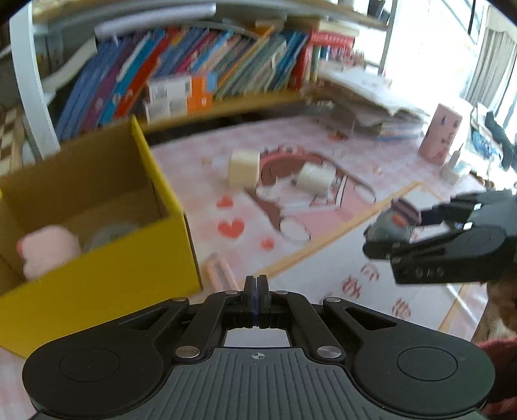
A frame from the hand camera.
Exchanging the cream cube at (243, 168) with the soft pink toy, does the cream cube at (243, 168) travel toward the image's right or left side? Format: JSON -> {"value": "left"}
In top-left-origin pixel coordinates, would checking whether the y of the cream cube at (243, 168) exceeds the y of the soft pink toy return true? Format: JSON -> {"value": "no"}
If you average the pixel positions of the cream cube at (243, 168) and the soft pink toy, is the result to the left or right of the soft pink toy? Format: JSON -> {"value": "right"}
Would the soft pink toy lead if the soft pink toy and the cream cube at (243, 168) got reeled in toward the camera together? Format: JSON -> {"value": "yes"}
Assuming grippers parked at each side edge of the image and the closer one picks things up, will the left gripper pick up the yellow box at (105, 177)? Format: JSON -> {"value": "yes"}
